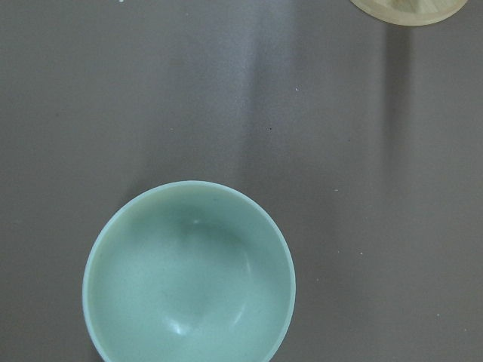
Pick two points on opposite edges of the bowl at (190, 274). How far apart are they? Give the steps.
True size ≈ 13.3 cm
Edge pixels: (84, 271), (293, 271)
Size in the image = 293 - 84 = 209 px
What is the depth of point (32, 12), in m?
0.315
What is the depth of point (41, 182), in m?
0.286
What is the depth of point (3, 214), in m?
0.279
